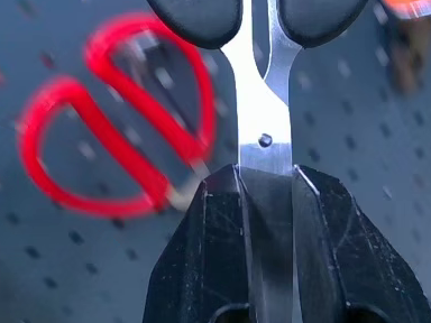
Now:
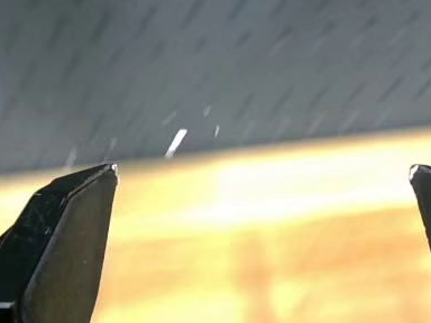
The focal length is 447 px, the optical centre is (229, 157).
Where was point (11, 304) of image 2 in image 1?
on the gripper
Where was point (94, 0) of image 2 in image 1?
[35, 316]
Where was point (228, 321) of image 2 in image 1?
out of view
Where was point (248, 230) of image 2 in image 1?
out of view
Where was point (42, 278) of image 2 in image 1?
on the gripper
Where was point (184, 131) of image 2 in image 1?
out of view
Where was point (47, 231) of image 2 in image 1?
on the gripper
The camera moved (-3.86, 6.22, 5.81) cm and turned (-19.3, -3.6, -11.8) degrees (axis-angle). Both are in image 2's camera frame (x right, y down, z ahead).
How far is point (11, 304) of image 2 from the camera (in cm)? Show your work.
In image 1: it moves with the camera, so can't triangulate
Depth by eye ≈ 6.0 cm
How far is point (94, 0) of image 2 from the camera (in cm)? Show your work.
In image 1: (35, 316)
Lens distortion: small
With the camera's turn undone = (35, 316) rotated by (19.3, 3.6, 11.8) degrees = (64, 122)
Parallax in y = 122 - 0 = 122 px
Pixels from centre = 122 - 157 = -35 px
Depth = (focal length * move down - pixels from centre * move ahead) / parallax = (447 * 6.22 - (-35) * 5.81) / 122 = (2780.34 - (-203.35)) / 122 = 2983.69 / 122 = 24.5 cm
